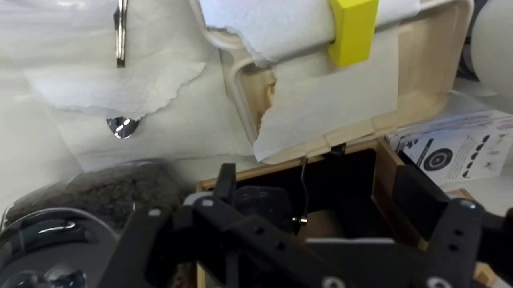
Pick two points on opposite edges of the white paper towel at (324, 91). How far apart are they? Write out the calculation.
True size ≈ 13.5 cm
Opposite edges: (264, 114), (398, 64)
Size in pixels = sqrt((398 - 264)^2 + (114 - 64)^2) = 143 px
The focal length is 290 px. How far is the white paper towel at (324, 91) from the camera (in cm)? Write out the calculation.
Distance = focal length * true size / size in pixels = 290 * 13.5 / 143 = 27.4 cm
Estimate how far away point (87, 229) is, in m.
0.25
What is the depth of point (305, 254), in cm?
7.9
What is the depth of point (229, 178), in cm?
13.8
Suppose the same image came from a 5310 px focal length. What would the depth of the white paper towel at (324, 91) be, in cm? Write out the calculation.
Distance = focal length * true size / size in pixels = 5310 * 13.5 / 143 = 501.3 cm
